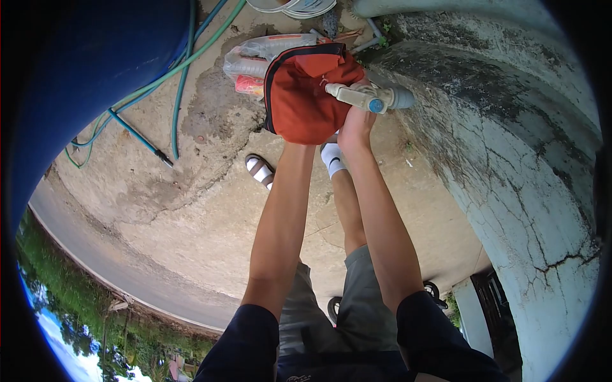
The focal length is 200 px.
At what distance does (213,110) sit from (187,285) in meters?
2.55

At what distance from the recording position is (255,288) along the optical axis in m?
0.23

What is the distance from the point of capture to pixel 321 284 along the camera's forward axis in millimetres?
1887

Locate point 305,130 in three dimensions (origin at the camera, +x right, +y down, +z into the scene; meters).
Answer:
(-0.007, -0.095, 0.278)

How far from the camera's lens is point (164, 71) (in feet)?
1.72

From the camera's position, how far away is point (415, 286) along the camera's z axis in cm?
24.3

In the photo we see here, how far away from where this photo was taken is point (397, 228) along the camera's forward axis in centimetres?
27.3

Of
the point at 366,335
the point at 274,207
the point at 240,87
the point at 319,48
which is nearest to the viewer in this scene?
the point at 319,48

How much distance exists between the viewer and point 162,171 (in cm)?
89.9

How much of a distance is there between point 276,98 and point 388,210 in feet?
0.77

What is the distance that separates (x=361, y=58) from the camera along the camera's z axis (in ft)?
1.96

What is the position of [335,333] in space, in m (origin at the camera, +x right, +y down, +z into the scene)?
(0.062, 0.334, 0.383)

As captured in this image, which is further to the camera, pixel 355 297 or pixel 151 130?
pixel 151 130

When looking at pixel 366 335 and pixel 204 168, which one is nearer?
pixel 366 335

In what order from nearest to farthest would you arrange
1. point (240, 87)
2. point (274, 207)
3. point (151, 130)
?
point (274, 207) < point (240, 87) < point (151, 130)

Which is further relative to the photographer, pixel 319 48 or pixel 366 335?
pixel 366 335

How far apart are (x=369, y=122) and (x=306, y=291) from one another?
0.46 meters

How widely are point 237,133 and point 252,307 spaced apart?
0.78 m

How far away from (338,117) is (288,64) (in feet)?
0.39

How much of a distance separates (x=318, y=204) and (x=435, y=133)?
0.77 meters

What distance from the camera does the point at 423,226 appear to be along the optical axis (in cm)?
126.0

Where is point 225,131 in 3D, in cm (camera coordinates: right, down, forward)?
(-38.5, -29.2, 80.3)

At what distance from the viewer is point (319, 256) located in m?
1.52
